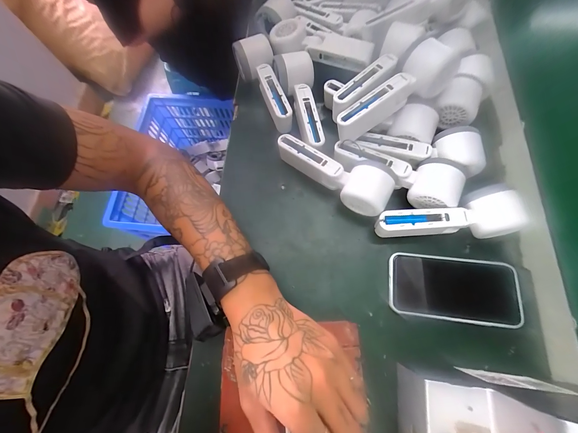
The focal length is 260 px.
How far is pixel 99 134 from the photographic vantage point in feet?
0.88

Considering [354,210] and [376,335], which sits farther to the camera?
[354,210]

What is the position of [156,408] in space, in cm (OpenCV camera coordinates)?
(-19.9, 28.9, 39.0)

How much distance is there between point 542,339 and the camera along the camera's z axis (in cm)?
29.6

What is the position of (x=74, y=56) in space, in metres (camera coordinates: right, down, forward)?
(-1.033, -0.772, 1.248)

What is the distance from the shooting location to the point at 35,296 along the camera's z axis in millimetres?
231

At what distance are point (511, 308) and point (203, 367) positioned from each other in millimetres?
368

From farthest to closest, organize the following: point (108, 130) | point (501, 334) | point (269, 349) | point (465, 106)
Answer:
point (465, 106) > point (501, 334) > point (108, 130) > point (269, 349)

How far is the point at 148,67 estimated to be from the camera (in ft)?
3.86

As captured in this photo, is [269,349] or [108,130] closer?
[269,349]

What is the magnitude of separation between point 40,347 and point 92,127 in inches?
8.49

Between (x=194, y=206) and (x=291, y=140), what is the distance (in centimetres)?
16.3

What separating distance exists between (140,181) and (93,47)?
1.38 m

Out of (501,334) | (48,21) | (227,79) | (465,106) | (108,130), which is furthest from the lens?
(48,21)

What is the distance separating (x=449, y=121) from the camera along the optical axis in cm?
36.8

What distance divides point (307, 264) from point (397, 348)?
14.4 centimetres

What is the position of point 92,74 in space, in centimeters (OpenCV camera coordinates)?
(-95.7, -69.4, 126.6)

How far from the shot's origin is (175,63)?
76.3cm

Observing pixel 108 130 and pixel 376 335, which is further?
pixel 376 335

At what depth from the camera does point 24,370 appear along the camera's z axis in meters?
0.23

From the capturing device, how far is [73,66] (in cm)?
124.5

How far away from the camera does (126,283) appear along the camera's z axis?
15.79 inches

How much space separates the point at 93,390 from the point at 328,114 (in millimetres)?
487
